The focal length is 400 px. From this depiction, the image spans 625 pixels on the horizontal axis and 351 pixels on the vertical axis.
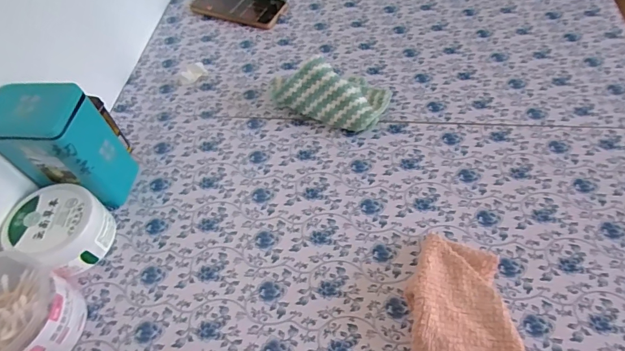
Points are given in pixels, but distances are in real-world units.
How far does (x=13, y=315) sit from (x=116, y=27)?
44.8cm

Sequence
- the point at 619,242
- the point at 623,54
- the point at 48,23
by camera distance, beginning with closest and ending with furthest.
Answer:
the point at 619,242 < the point at 48,23 < the point at 623,54

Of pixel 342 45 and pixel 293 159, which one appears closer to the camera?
pixel 293 159

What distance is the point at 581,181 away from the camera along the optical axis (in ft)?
1.519

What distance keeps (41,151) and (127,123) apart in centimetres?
16.8

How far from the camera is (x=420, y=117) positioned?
0.545m

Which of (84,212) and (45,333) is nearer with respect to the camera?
(45,333)

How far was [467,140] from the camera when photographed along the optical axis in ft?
1.690

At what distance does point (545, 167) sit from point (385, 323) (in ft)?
0.928

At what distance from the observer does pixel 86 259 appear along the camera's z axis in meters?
0.443

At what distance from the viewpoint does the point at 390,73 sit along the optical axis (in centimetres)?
60.1

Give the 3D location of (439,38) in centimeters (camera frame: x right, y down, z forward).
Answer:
(20.8, -22.5, 63.9)

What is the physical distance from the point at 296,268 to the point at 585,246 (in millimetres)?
317

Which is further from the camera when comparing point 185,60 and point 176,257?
point 185,60

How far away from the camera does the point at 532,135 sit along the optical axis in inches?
20.13

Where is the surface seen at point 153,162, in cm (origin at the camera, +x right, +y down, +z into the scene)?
(-20.9, -1.7, 53.7)

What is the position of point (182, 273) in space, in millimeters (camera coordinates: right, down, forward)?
(-142, 108, 444)

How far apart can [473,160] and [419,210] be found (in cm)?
10.4

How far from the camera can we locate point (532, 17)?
2.154 ft

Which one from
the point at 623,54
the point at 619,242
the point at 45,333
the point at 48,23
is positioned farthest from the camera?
the point at 623,54

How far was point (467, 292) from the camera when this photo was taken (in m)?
0.385

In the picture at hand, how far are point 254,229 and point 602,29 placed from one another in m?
0.637

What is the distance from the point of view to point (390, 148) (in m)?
0.518
